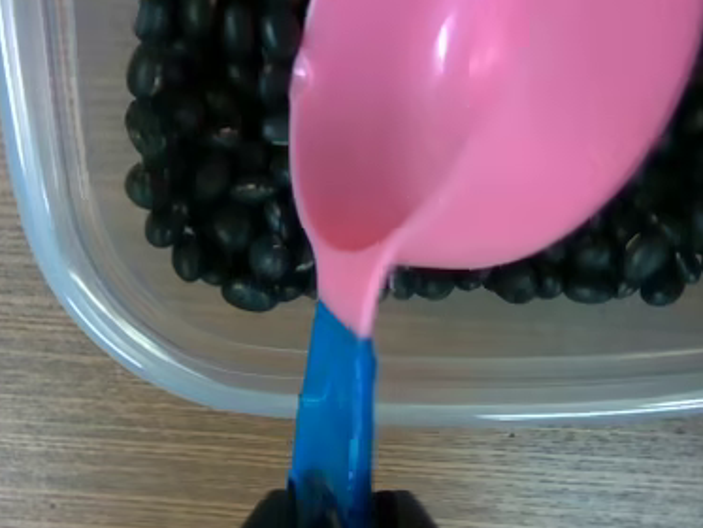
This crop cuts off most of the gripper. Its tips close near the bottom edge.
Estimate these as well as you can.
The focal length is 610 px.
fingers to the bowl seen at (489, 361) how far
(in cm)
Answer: The gap from the gripper tips to the bowl is around 10.4 centimetres.
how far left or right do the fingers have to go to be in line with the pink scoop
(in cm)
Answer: The sideways correction needed to align the end effector with the pink scoop is 2.3 centimetres to the right.
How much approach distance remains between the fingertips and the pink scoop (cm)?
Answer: The fingertips would come level with the pink scoop after a forward move of 2.7 centimetres.
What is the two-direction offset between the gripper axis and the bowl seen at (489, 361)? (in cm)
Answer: Aligning the claw with the bowl seen at (489, 361) in the gripper's frame takes 4.4 centimetres to the right and 2.5 centimetres down.
